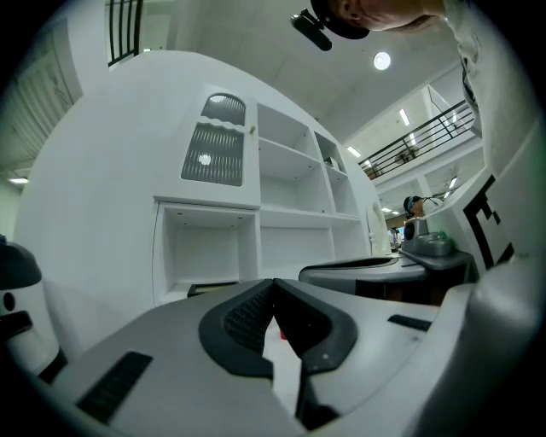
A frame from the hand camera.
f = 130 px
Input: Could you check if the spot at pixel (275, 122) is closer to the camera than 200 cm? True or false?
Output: True
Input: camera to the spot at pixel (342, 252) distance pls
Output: Approximately 85.2 cm
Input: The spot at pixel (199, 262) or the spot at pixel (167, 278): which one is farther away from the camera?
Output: The spot at pixel (199, 262)
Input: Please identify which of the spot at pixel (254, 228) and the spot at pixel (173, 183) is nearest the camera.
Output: The spot at pixel (173, 183)
